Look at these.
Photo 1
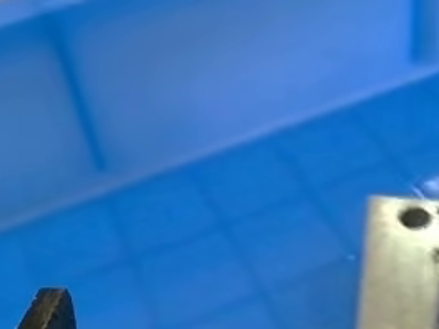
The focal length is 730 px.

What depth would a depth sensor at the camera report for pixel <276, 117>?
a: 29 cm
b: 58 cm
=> a
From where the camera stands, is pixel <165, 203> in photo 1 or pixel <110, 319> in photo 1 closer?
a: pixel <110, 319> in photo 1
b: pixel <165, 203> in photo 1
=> a
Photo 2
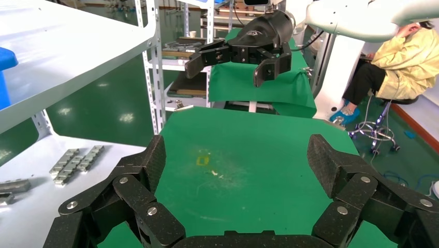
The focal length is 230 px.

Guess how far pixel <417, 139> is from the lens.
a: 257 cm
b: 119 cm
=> a
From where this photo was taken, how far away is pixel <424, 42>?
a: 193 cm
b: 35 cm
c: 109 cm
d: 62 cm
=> a
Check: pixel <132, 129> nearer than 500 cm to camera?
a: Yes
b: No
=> a
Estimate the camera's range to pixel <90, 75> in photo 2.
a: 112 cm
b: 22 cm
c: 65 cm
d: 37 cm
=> d
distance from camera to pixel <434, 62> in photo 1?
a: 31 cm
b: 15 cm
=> a
